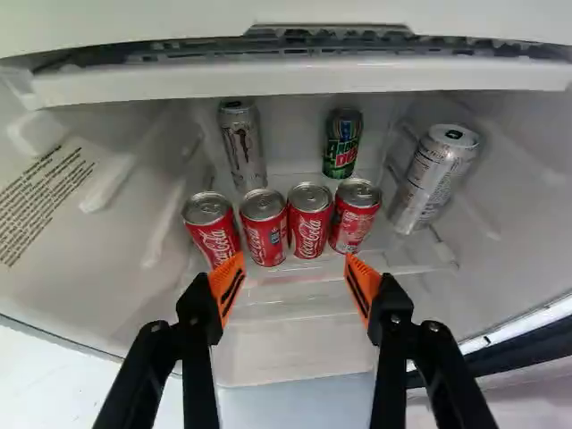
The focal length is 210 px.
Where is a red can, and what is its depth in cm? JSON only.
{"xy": [207, 212], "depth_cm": 24.3}
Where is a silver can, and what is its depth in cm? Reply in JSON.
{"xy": [237, 113], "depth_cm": 30.4}
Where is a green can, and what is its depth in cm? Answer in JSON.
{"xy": [344, 122], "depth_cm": 35.8}
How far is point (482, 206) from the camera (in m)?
0.260
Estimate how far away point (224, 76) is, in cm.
11.7
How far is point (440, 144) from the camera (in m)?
0.243
